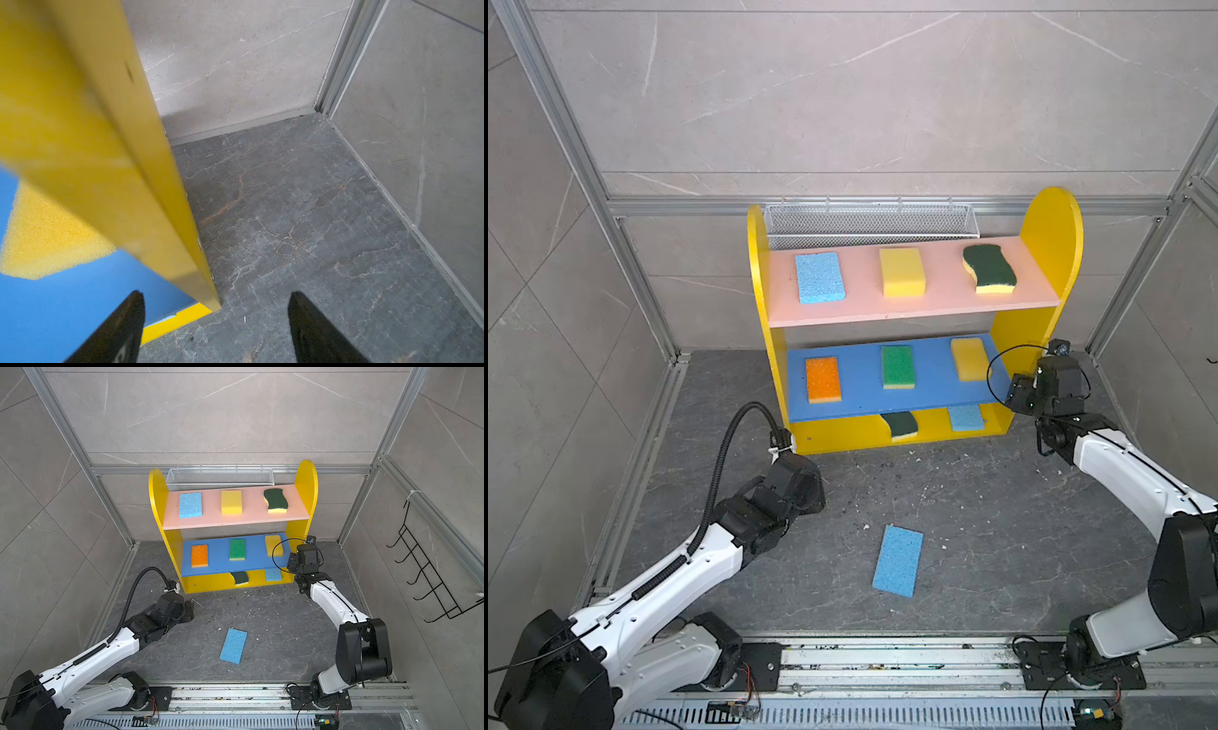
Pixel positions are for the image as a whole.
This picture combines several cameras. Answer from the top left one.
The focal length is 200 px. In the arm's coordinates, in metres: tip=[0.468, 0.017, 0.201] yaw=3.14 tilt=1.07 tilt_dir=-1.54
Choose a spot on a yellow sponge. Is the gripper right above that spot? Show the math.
Yellow sponge: pixel (46, 232)
Going straight down, the gripper lands at: (229, 319)
Error right in the image ≈ -0.119 m
Error up in the image ≈ 0.038 m
Image right, in the arm's axes = (cos(yaw), sin(yaw)) = (cos(3.14), sin(3.14)) = (-1.000, 0.002)
Image up, in the arm's axes = (-sin(yaw), cos(yaw)) = (-0.002, -1.000)
Move = error right · image right + error up · image up = -0.119 · (-1.000, 0.002) + 0.038 · (-0.002, -1.000) = (0.119, -0.038) m
Goal = tip + move = (0.468, 0.017) + (0.119, -0.038) = (0.587, -0.021) m
Length of the move = √(0.119² + (-0.038)²) = 0.125 m
Lined up (within 0.02 m)? 0.125 ≥ 0.02, so no
